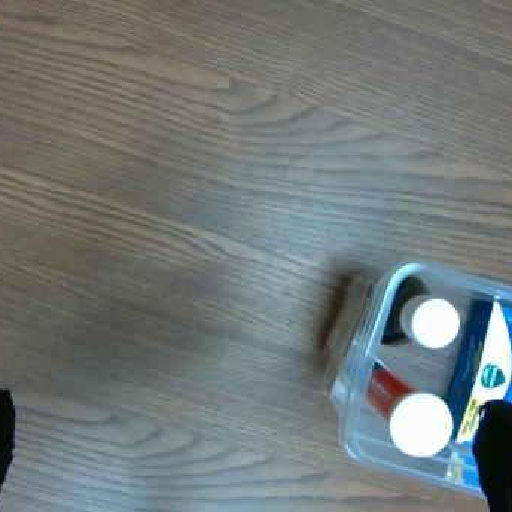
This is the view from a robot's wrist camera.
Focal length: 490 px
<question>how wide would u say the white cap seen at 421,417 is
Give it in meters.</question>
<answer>0.035m</answer>
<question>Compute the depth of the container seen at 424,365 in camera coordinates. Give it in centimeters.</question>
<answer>40.2cm</answer>
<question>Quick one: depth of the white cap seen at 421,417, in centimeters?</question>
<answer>25.8cm</answer>
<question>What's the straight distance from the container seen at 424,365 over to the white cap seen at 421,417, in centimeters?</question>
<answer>15.5cm</answer>
